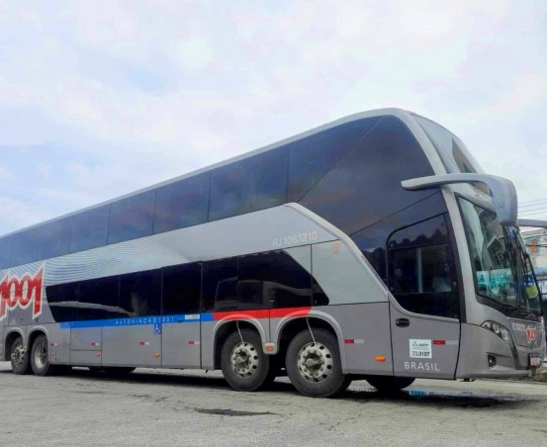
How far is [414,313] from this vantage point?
25.6ft

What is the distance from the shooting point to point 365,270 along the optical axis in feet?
27.5

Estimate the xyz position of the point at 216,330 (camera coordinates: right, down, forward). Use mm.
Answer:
(-1027, 1924, 10465)

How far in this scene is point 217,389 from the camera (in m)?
10.8

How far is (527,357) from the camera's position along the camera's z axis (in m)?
7.81

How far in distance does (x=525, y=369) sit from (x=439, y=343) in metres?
1.27

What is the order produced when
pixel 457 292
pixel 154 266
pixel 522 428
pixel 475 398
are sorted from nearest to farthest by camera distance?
pixel 522 428
pixel 457 292
pixel 475 398
pixel 154 266

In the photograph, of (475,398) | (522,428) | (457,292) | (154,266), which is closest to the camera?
(522,428)

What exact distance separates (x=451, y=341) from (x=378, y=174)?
8.43 ft

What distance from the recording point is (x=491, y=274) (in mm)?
7771

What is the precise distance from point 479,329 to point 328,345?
235cm

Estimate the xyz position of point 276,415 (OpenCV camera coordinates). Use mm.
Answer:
(37, 2361, 7147)

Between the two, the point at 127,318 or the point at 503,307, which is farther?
the point at 127,318

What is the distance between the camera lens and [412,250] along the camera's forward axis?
792cm

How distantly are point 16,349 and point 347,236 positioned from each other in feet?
39.4

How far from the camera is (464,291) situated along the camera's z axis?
24.2 ft

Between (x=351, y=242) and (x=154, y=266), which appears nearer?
(x=351, y=242)

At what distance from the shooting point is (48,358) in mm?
15042

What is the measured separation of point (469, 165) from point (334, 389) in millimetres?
3988

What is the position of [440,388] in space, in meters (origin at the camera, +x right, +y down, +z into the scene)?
(3.28, 3.23, 11.42)

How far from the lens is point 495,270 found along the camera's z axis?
311 inches

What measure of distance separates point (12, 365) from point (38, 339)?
1592 mm

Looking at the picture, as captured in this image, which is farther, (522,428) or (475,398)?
(475,398)
